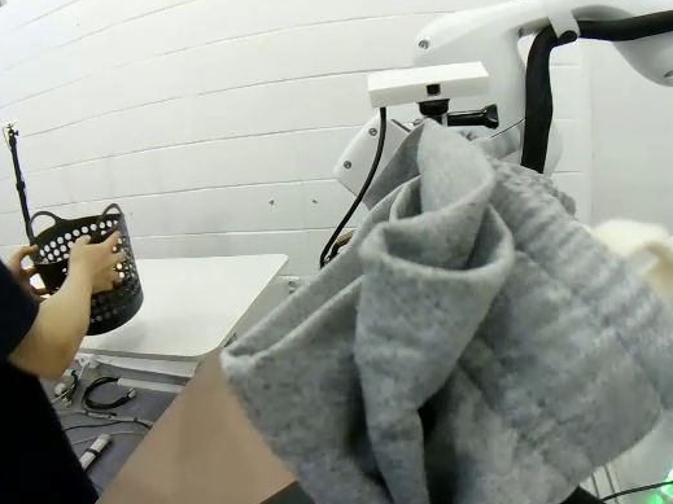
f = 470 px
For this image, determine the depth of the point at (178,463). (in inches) 23.3 in
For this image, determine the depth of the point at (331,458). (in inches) 3.2 in
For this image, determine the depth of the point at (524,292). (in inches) 3.1 in
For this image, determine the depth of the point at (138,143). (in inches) 73.0 in
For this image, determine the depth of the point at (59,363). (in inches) 20.9 in
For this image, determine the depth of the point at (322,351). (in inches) 3.2 in
